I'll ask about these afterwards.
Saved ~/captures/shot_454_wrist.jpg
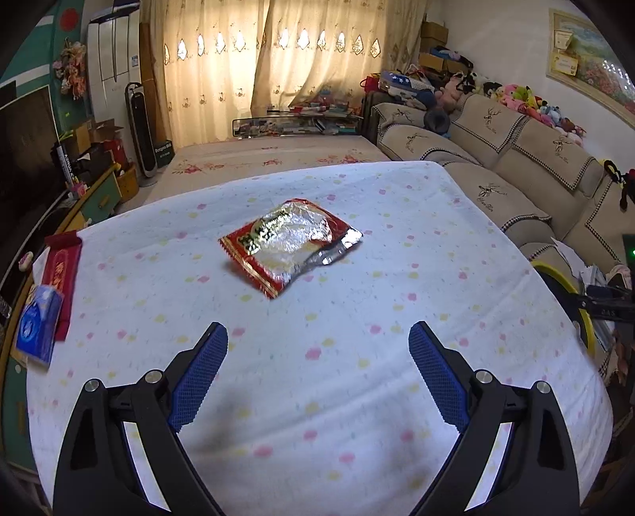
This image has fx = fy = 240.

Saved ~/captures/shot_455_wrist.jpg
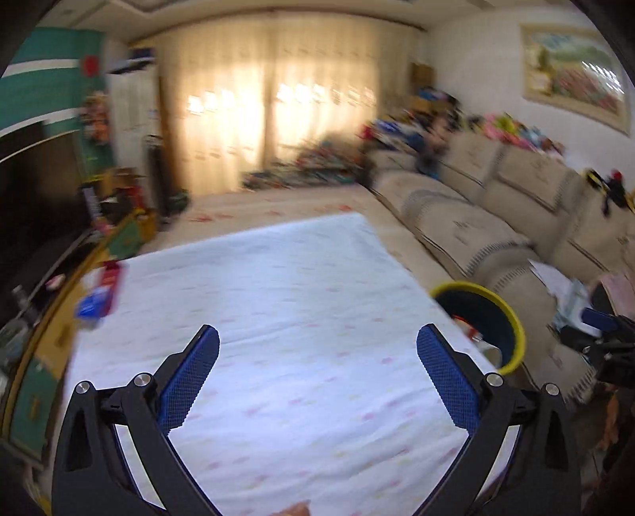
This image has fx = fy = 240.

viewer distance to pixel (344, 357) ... 0.266 meters
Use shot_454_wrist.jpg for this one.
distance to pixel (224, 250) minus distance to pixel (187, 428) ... 0.081 meters
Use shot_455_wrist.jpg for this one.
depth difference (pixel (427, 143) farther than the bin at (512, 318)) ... 1.626 meters
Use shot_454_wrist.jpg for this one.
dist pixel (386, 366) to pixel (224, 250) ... 0.152 meters
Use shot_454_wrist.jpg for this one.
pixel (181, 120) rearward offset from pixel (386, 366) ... 1.805 meters
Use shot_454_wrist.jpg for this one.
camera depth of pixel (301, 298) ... 0.186 meters
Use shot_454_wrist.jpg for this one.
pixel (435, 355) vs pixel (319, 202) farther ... pixel (319, 202)
